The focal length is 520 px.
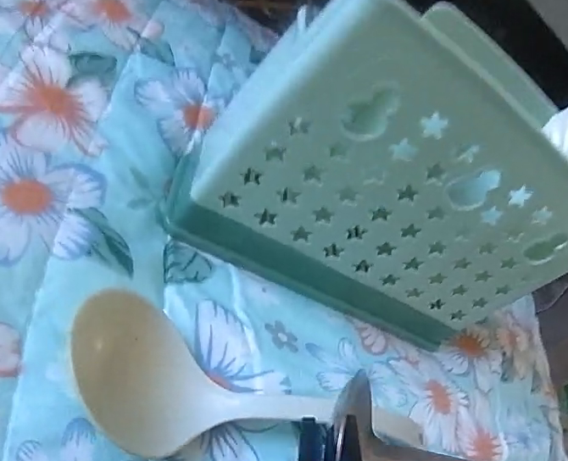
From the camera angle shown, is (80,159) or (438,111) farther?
(80,159)

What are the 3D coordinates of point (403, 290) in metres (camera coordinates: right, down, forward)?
(0.060, 0.029, 0.255)

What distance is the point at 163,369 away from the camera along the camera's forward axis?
0.17 m

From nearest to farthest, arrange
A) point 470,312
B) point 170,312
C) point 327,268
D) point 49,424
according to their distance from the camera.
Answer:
point 49,424 → point 170,312 → point 327,268 → point 470,312

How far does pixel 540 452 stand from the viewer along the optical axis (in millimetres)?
307

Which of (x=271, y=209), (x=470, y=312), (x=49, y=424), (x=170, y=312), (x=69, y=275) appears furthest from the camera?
(x=470, y=312)

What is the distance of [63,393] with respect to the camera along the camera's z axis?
14.9cm

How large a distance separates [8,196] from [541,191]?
0.21 m

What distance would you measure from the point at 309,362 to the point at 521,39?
1.795ft

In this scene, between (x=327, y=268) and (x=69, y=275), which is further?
(x=327, y=268)

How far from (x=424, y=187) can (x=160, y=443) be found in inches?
5.38

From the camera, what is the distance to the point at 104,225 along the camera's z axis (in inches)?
7.70

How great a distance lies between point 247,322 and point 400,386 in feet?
0.27

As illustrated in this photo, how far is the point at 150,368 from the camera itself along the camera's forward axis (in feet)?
0.54

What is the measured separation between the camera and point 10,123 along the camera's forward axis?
7.41 inches

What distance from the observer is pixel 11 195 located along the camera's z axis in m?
0.17

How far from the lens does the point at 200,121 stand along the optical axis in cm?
27.0

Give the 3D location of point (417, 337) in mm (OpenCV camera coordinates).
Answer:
(74, 59, 280)

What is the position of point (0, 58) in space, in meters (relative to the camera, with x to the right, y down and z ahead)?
(-0.127, -0.081, 0.202)

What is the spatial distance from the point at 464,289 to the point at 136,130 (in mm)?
180

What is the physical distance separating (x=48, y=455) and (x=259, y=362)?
91 mm

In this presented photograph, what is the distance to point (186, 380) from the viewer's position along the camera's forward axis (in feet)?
0.59

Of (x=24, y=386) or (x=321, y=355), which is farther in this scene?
(x=321, y=355)
